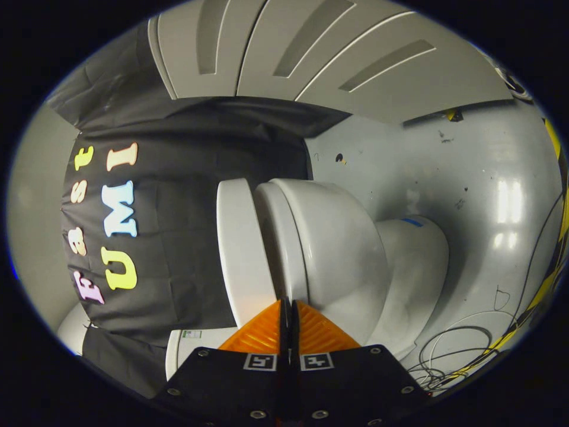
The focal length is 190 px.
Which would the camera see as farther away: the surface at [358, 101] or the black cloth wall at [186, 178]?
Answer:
The black cloth wall at [186, 178]
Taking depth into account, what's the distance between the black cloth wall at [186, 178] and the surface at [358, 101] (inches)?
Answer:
~37.8 in
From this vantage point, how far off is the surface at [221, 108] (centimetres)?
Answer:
~81.9 cm
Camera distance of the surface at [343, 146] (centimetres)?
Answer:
~68.8 cm
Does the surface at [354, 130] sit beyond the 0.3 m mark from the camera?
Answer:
Yep
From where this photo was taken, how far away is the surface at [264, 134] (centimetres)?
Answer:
~103.3 cm
